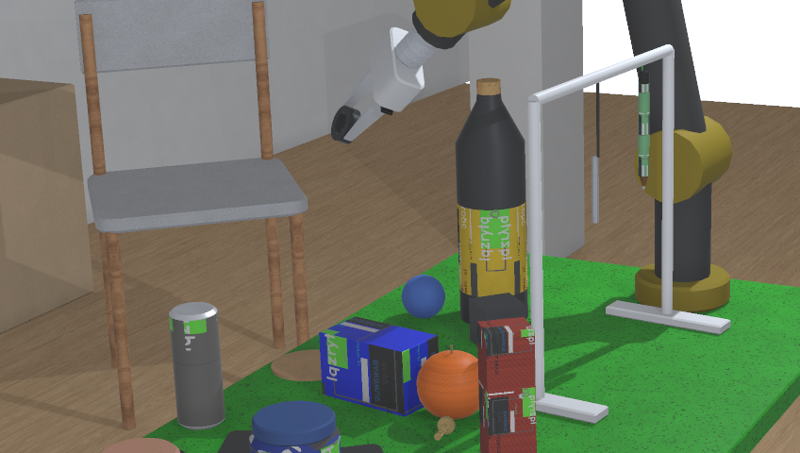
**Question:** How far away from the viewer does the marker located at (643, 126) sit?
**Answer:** 6.5 ft

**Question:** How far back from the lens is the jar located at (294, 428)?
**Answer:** 5.0 ft

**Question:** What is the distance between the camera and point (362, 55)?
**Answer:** 20.5 ft

